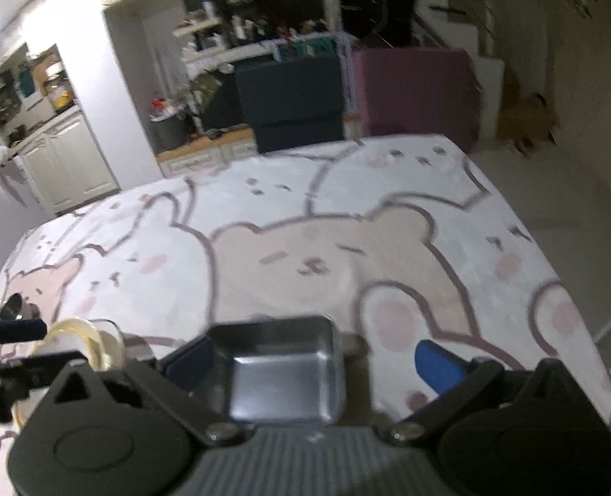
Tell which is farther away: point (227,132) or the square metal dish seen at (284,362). point (227,132)
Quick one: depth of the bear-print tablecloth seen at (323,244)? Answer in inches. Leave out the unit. 16.7
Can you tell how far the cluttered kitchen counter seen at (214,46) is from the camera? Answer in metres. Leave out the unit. 1.733
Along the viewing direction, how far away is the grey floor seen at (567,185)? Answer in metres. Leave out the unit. 1.613
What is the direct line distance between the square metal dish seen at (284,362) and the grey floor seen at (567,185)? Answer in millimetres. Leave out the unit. 2356
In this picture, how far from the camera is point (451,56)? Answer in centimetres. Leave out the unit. 154.8
